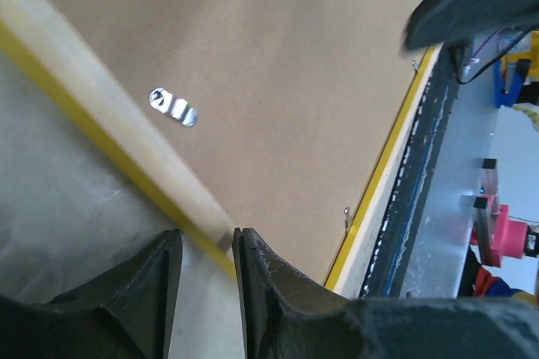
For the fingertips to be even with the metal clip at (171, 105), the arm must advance 3.8 cm.
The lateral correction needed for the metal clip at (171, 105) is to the left.
